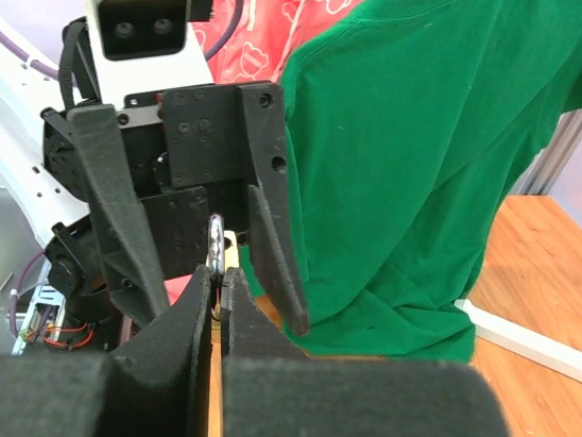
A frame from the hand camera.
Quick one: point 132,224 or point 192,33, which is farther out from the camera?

Point 192,33

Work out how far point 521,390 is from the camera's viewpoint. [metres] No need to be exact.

0.56m

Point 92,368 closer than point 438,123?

Yep

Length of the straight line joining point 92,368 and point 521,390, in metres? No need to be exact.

0.63m

